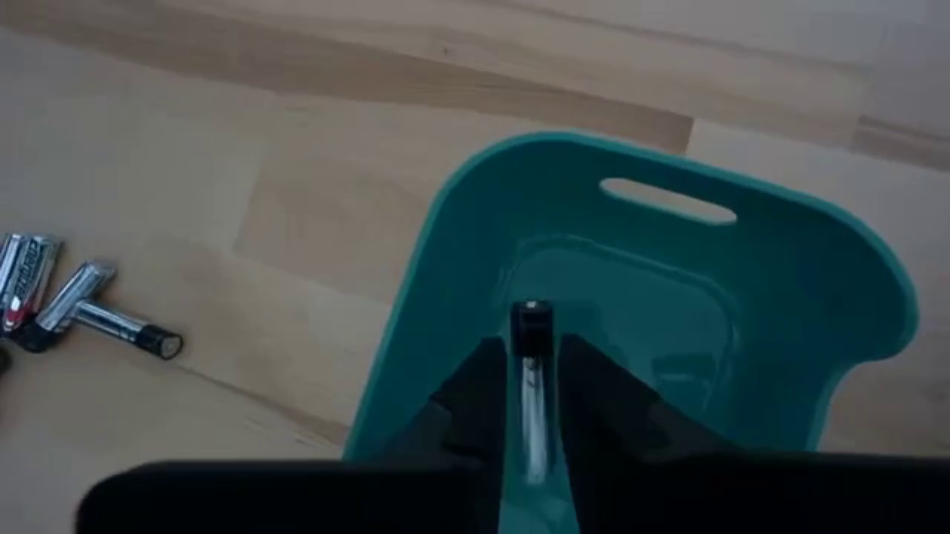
Prompt: The teal bin located at column 831, row 282, left or right of the fingertips, and how much (mm)? No need to be exact. Format: JSON Use signs: + is right.
Response: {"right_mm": 68}

Prompt: In the wrist cam view, is the teal bin located at column 831, row 282 up or down from where the gripper points, and by how much (mm)? No need to be exact. Format: JSON Use signs: + is down.
Response: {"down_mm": -15}

Prompt: Depth reading at the teal bin located at column 831, row 282 (mm)? No need to be exact. Format: JSON
Response: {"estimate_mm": 106}

